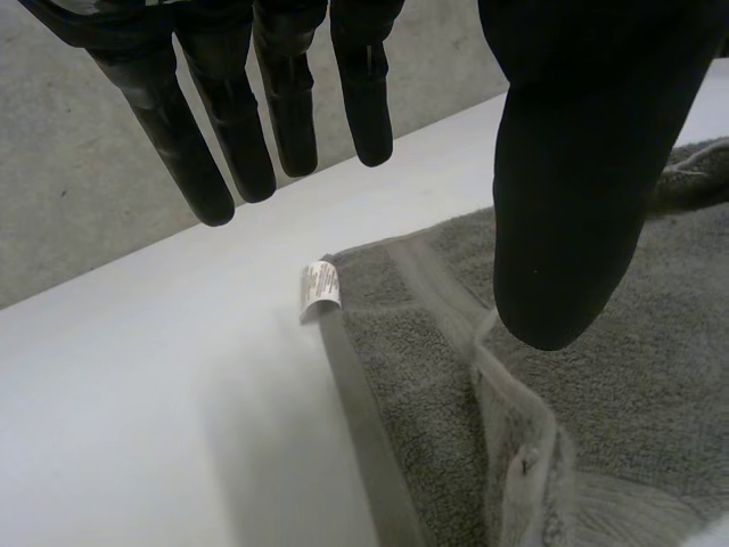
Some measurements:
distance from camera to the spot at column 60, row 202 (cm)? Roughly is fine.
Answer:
54 centimetres.
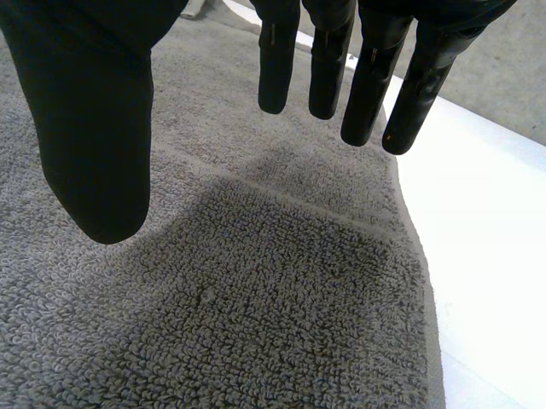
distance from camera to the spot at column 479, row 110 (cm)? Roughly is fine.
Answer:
57 centimetres.
